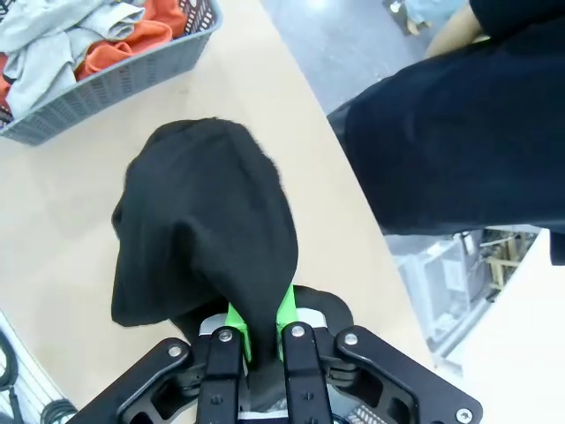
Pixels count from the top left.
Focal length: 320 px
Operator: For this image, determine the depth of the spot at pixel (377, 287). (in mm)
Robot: 555 millimeters
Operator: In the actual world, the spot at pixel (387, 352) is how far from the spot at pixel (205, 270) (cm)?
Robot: 6 centimeters
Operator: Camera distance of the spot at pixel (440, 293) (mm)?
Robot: 1802 millimeters
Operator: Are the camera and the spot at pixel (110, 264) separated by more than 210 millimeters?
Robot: yes
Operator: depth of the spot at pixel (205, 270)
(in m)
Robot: 0.10 meters
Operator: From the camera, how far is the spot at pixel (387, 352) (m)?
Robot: 0.08 meters
